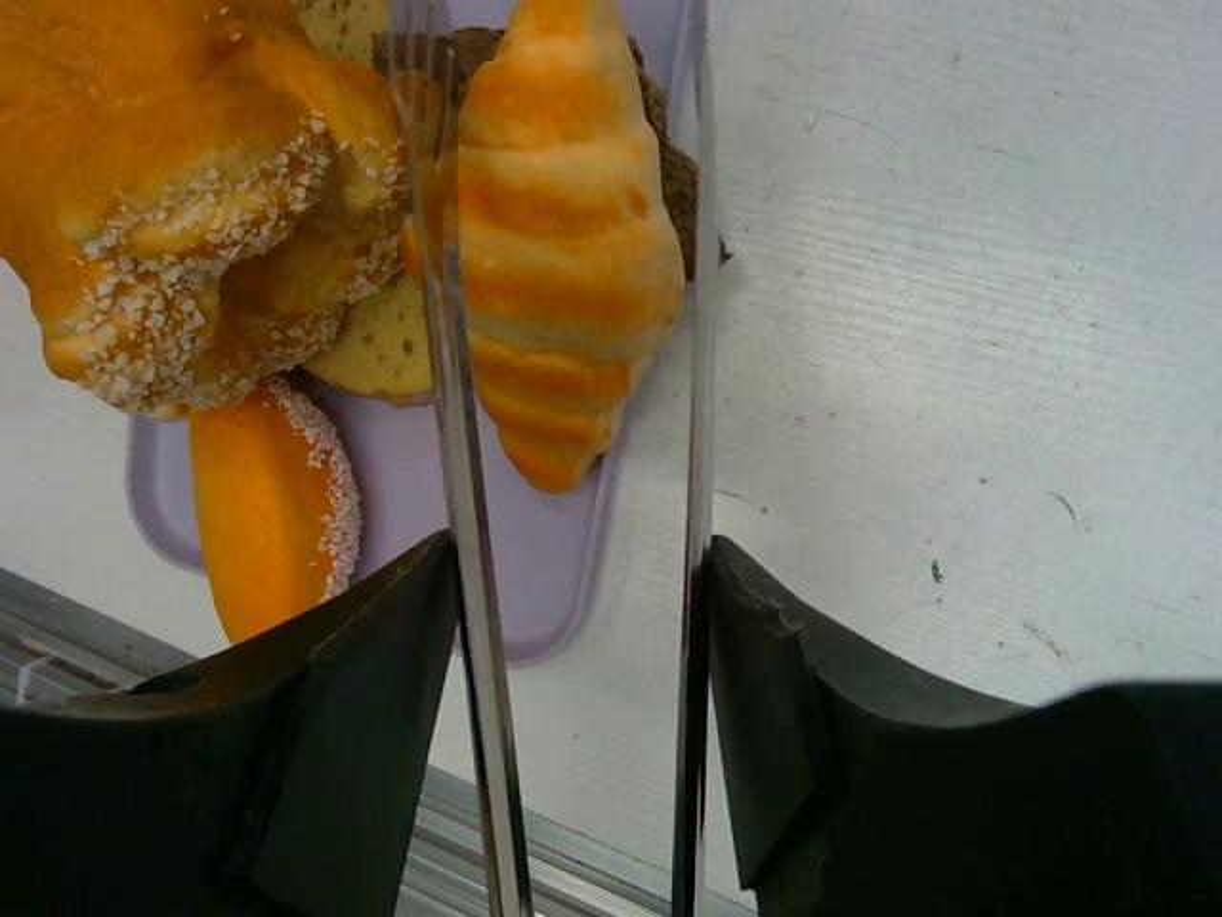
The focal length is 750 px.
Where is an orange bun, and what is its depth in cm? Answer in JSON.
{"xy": [277, 501], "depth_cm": 26.7}
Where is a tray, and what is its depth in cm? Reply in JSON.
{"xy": [545, 535], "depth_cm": 29.3}
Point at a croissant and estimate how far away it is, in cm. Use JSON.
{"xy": [566, 234], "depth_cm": 18.4}
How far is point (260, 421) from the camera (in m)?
0.265
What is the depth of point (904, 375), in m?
0.251
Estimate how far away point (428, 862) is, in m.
0.342
